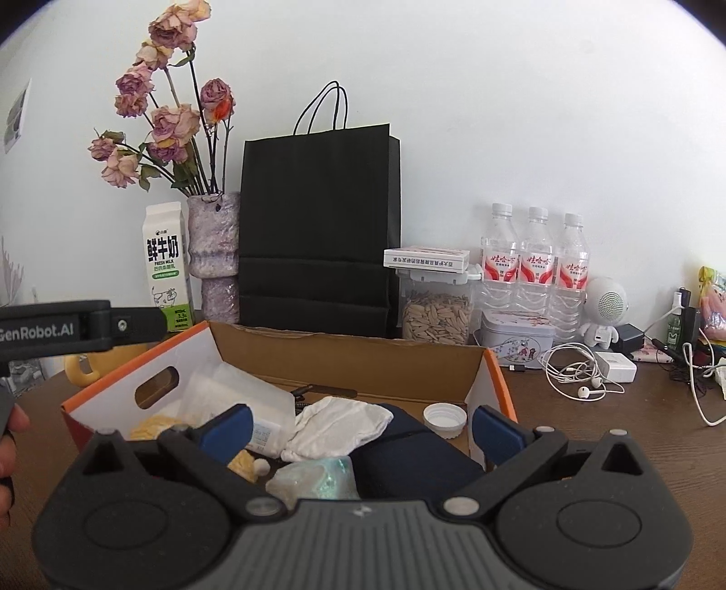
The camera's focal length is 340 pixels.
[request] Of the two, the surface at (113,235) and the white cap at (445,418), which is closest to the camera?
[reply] the white cap at (445,418)
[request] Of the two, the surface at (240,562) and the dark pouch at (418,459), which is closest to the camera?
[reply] the surface at (240,562)
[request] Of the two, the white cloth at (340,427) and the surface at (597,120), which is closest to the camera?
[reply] the white cloth at (340,427)
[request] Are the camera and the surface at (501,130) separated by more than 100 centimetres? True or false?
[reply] false
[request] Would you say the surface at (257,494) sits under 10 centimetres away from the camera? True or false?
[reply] true
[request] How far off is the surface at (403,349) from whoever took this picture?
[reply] 34.0 centimetres
